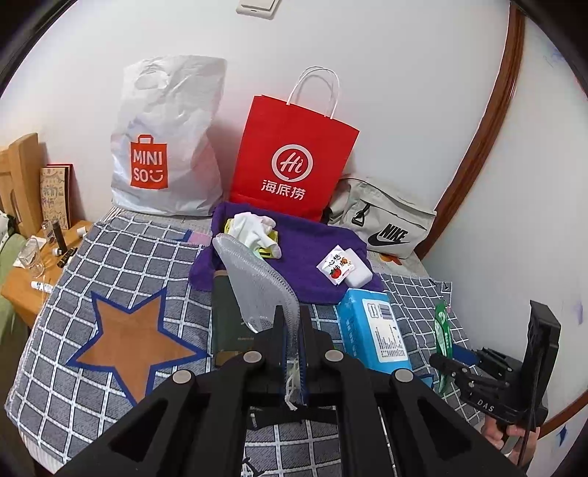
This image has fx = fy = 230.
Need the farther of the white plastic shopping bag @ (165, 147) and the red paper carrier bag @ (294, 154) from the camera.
the red paper carrier bag
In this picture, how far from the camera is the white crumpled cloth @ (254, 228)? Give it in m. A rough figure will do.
about 0.38 m
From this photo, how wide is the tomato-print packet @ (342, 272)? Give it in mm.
about 58 mm
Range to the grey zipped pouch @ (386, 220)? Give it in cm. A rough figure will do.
about 54 cm
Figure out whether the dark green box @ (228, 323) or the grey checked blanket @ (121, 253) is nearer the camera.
the dark green box
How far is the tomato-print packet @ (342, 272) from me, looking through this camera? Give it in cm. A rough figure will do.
about 44 cm
